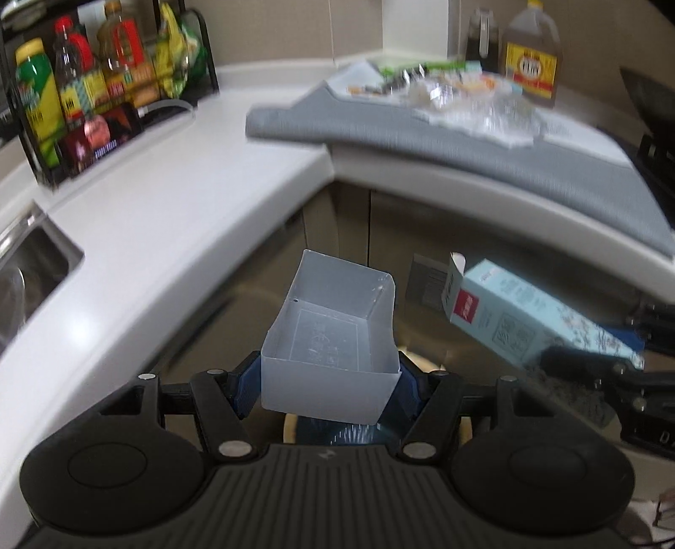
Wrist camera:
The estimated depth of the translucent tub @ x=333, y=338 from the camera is 20 cm.
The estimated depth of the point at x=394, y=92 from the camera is 41 cm.
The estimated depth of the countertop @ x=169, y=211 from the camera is 25 cm.
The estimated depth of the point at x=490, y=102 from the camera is 34 cm.
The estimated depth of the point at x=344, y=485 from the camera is 5 cm.
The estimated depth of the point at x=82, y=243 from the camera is 24 cm.
